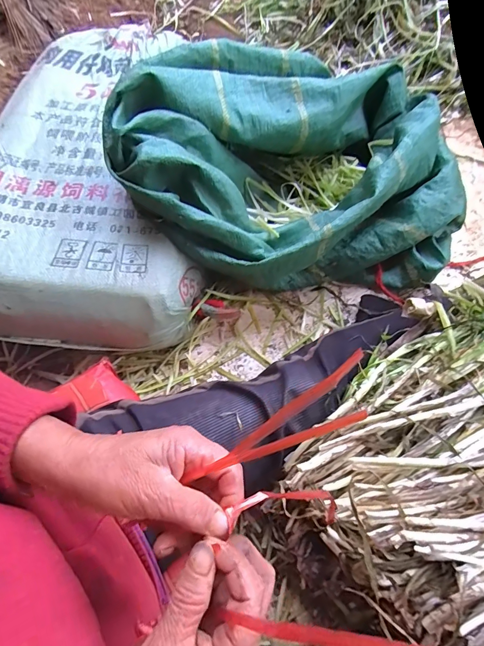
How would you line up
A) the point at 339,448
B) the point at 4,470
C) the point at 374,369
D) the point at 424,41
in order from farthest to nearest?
the point at 424,41 → the point at 374,369 → the point at 339,448 → the point at 4,470

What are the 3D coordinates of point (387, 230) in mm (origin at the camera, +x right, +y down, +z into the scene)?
(250, -159, 622)

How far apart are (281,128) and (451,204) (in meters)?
0.32

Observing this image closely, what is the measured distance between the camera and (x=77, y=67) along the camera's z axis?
29.18 inches

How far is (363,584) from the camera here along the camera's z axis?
330 millimetres

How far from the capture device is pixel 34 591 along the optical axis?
0.20 meters

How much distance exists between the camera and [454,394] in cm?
38.9

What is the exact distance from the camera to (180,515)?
0.21 metres

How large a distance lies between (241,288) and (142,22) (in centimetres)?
111.6

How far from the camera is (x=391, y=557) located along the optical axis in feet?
1.08

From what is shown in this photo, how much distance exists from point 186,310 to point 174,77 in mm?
345

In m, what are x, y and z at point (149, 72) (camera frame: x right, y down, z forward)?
(-0.131, -0.354, 0.511)

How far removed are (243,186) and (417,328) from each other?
1.324 ft

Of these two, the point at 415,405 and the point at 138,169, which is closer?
the point at 415,405

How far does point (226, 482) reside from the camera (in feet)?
0.75

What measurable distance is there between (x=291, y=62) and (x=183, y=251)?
0.42m

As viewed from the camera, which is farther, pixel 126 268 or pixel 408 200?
pixel 408 200

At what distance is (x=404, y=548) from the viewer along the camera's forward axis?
1.076ft

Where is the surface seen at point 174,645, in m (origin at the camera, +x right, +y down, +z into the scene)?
(-0.035, 0.166, 0.187)

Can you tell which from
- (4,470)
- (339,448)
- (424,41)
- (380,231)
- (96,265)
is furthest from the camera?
(424,41)

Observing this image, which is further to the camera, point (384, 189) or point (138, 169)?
point (384, 189)

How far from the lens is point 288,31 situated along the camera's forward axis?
1061mm

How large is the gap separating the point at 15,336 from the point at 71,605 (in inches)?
18.50
